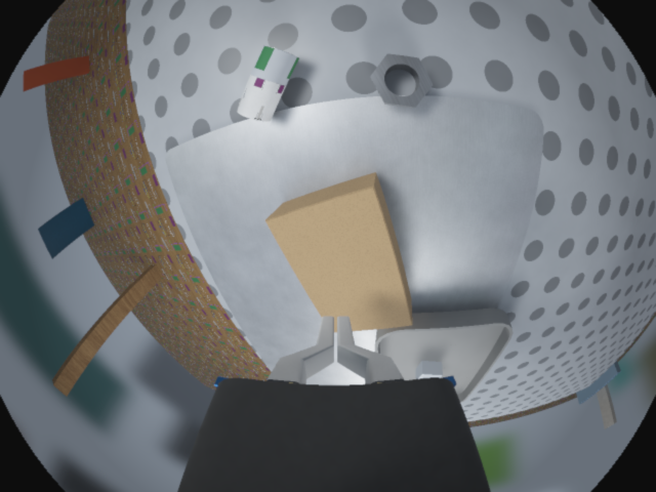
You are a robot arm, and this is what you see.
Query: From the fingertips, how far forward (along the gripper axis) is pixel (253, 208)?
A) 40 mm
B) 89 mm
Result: B
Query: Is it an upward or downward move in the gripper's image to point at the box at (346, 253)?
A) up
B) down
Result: A
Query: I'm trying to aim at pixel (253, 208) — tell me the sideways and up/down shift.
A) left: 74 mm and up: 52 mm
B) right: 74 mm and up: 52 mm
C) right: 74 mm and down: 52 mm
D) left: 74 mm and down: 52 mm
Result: A
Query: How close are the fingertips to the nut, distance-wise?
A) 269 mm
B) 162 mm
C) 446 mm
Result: B
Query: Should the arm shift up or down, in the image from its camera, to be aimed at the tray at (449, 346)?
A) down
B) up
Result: A
